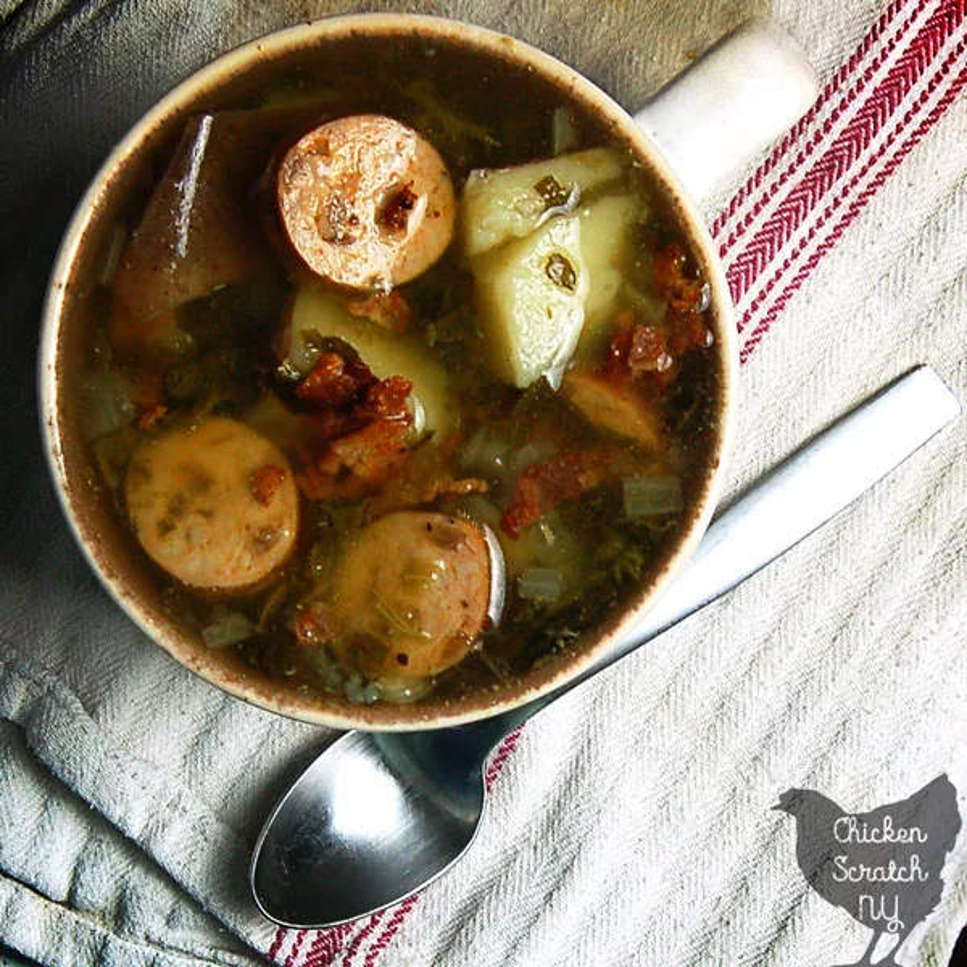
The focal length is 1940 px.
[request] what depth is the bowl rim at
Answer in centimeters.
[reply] 34.0 cm.
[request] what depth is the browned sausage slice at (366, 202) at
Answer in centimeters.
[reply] 33.8 cm.
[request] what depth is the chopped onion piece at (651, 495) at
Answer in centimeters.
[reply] 34.6 cm.
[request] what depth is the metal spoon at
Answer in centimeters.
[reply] 41.1 cm.
